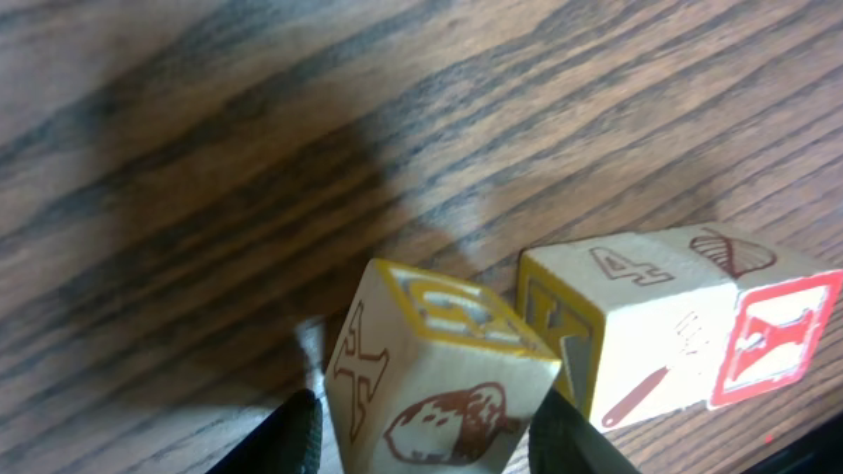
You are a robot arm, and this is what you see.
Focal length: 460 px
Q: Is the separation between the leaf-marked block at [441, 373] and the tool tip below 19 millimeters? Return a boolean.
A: false
